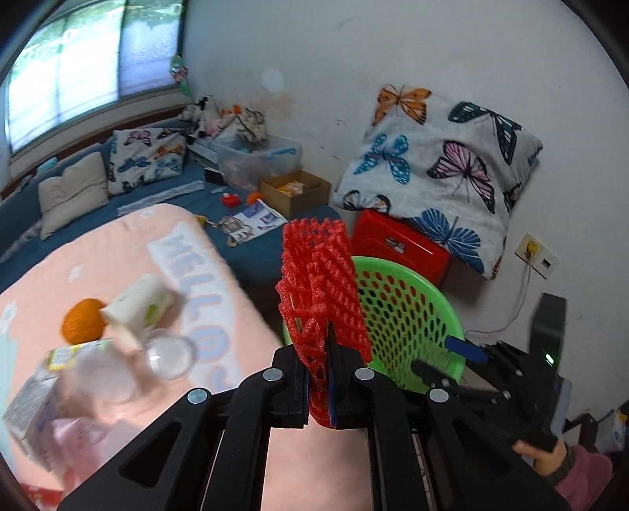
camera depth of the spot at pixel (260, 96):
44.7 inches
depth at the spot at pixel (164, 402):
7.7 inches
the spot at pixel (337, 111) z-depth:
34.9 inches
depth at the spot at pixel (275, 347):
10.8 inches
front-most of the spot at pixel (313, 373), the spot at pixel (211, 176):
the spot at pixel (313, 373)
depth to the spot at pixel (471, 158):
19.1 inches
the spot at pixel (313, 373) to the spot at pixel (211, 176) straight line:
55.2 inches
